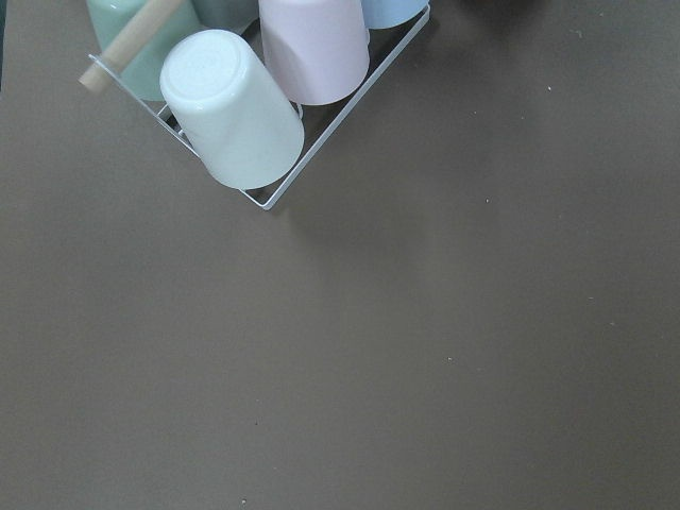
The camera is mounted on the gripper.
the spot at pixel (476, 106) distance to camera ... 42cm.
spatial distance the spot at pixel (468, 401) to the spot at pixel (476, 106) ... 25cm.
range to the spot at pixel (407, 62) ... 44cm.
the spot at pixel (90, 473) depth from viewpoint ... 42cm.
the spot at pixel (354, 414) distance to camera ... 40cm.
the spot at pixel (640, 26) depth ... 42cm.
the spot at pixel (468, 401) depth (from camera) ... 40cm.
